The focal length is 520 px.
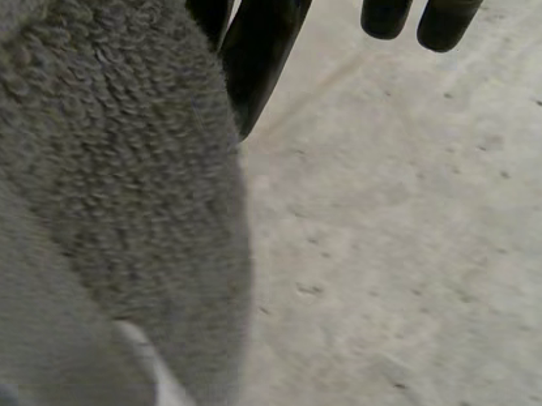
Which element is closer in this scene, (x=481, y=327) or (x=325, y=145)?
(x=481, y=327)

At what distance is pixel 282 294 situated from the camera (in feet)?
1.90

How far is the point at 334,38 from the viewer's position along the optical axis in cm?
73.8

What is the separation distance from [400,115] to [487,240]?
0.622ft

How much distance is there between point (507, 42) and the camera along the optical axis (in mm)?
721

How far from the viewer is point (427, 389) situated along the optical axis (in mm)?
533

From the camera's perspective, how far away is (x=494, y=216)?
611 mm

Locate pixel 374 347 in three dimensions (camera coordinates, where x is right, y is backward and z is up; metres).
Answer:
(0.106, -0.552, -0.151)

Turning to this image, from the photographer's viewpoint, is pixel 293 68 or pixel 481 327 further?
pixel 293 68

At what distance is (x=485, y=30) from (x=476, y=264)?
0.35m

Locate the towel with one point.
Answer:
[69, 169]

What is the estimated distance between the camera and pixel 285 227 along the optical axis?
2.017 feet

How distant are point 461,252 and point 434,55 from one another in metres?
0.28

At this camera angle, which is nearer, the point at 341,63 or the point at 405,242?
the point at 405,242

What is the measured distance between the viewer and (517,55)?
2.332 feet

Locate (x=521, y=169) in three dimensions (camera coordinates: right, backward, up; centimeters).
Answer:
(29.5, -63.6, 4.1)

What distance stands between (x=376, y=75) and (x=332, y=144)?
0.412 ft

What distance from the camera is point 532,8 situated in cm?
74.5
